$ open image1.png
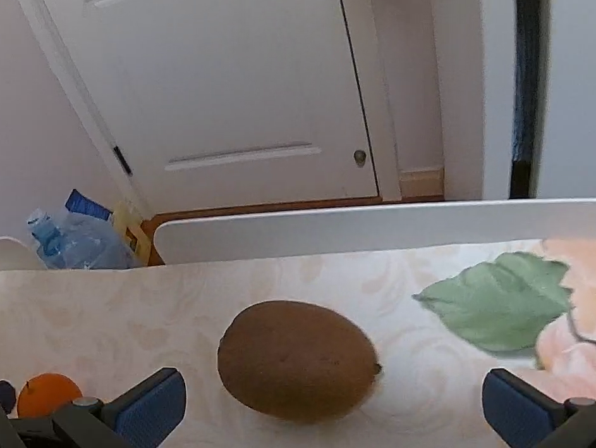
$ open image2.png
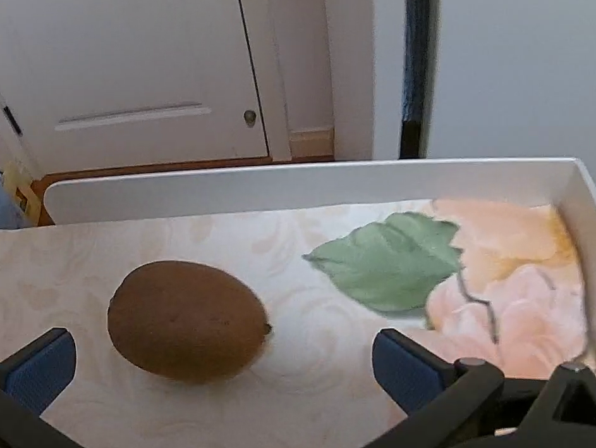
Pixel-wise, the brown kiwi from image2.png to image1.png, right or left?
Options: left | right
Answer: right
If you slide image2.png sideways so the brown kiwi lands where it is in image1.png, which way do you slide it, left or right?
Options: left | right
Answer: right
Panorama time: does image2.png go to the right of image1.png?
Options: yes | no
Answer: yes
